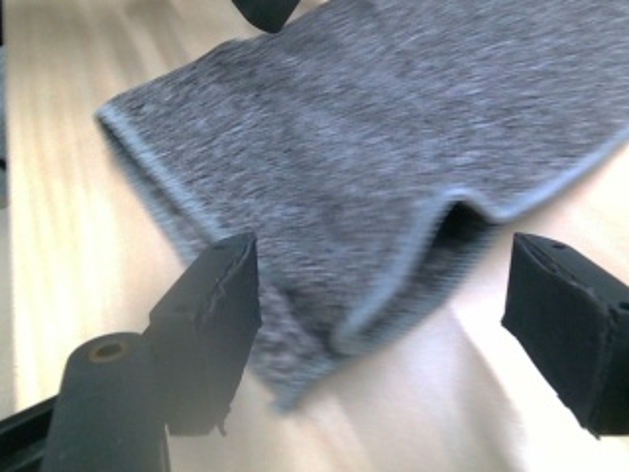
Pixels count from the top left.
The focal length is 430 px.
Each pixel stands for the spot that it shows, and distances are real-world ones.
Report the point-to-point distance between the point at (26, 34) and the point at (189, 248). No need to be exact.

About 19cm.

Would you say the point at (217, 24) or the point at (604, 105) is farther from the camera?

The point at (217, 24).

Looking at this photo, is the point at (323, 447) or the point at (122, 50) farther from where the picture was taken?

The point at (122, 50).

